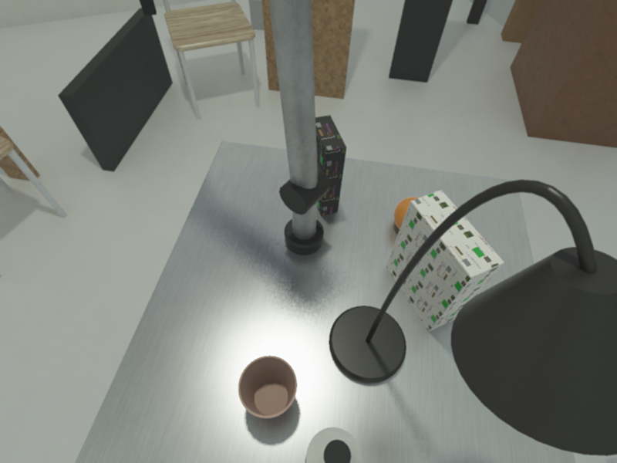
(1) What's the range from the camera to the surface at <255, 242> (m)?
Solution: 0.763
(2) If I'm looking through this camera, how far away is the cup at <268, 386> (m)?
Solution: 0.598
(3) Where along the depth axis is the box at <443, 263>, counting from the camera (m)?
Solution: 0.546
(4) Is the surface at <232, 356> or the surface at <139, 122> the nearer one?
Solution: surface at <232, 356>
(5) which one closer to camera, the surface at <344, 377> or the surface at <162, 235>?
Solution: surface at <344, 377>
